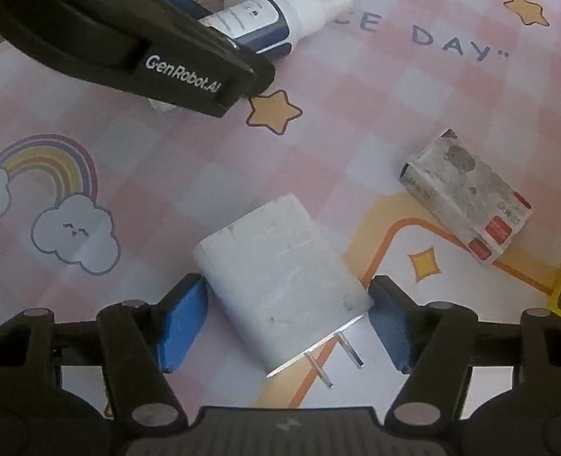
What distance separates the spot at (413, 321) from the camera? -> ~10.0 centimeters
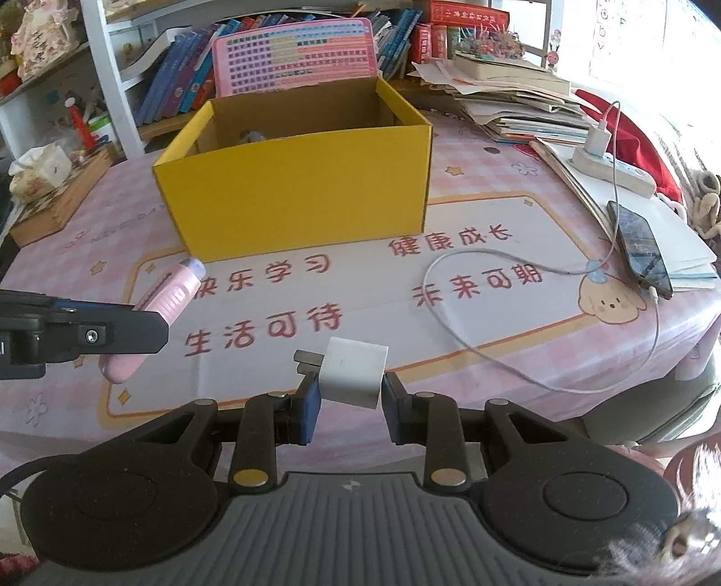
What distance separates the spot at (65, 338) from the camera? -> ~8.7 centimeters
